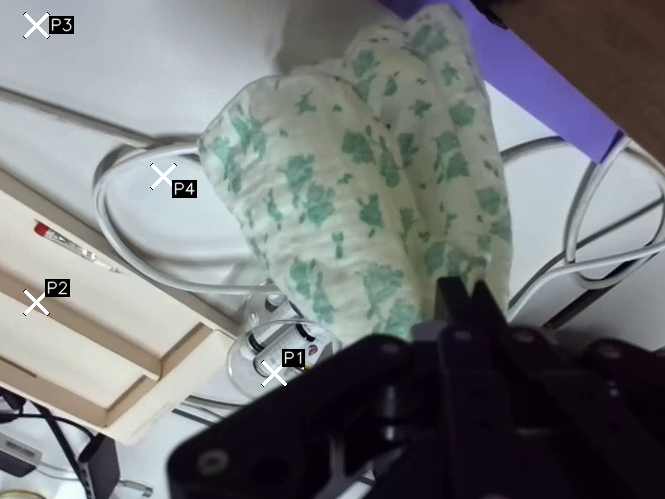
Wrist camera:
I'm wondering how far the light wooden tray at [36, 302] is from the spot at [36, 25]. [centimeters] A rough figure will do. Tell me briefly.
24 centimeters
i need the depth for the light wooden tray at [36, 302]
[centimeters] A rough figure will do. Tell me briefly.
50 centimeters.
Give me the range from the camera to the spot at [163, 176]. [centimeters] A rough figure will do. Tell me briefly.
Depth: 45 centimeters.
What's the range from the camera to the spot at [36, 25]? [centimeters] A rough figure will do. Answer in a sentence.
Its depth is about 38 centimeters.
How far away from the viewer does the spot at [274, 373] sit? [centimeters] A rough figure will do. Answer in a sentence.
The spot at [274, 373] sits about 50 centimeters away.
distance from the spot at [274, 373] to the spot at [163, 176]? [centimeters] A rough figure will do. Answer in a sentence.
I get 21 centimeters.
